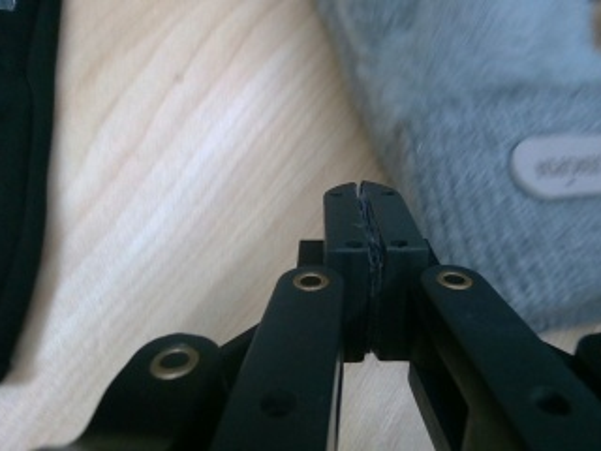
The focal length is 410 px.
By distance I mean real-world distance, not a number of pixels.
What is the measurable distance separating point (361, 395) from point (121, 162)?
12.6 cm

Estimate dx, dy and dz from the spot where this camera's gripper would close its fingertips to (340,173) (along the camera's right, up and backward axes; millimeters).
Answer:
(-1, 24, -59)

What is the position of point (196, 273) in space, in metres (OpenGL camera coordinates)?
(-0.037, -0.017, -0.151)

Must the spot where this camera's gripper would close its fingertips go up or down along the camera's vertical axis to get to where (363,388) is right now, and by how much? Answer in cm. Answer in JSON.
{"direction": "down", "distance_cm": 5.5}

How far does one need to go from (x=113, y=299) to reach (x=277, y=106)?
100mm

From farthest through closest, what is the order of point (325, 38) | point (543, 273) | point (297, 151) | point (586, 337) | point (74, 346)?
point (325, 38) → point (297, 151) → point (74, 346) → point (543, 273) → point (586, 337)

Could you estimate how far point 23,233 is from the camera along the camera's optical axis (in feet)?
0.480

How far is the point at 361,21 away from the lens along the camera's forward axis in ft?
0.522

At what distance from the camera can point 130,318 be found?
14.5cm

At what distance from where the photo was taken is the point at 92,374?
0.453 ft

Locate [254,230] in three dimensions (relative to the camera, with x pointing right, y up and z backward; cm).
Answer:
(-1.7, -0.2, -15.8)

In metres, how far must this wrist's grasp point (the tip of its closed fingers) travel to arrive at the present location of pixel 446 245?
0.027

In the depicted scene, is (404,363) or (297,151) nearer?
(404,363)

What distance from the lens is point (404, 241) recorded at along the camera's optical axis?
0.282 ft

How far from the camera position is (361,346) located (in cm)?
8.5

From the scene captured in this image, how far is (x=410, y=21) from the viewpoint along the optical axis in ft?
0.494

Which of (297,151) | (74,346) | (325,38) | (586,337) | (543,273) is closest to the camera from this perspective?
(586,337)

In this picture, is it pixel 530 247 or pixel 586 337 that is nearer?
pixel 586 337

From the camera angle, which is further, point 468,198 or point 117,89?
point 117,89

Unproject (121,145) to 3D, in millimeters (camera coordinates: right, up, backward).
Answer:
(-70, 31, -166)

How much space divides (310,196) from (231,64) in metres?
0.072

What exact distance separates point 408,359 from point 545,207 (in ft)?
0.259

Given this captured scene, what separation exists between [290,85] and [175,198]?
0.234 feet

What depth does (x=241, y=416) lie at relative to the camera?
0.050 metres

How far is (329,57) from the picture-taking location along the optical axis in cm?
19.1

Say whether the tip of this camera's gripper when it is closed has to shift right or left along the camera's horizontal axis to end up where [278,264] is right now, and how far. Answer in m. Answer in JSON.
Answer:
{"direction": "left", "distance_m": 0.026}

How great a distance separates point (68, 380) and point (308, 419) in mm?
120
